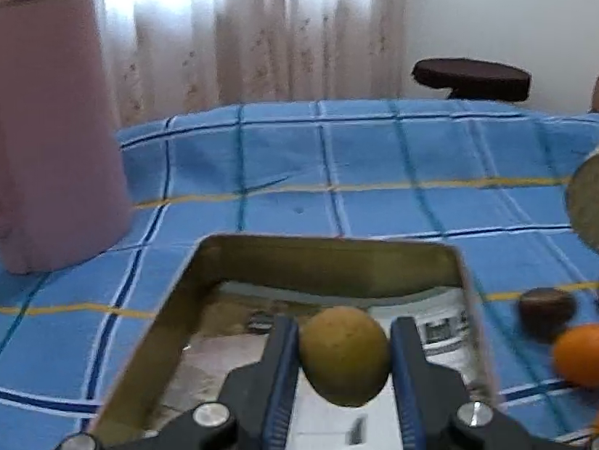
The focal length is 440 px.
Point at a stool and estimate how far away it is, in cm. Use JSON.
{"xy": [470, 78], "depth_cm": 195.8}
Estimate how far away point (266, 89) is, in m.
1.411
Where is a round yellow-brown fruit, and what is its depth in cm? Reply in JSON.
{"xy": [344, 355], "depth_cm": 10.7}
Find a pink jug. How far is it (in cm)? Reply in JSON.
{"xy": [30, 129], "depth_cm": 25.1}
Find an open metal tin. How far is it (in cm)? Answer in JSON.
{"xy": [183, 304], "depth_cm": 22.0}
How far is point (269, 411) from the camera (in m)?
0.080
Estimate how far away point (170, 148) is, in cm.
41.3
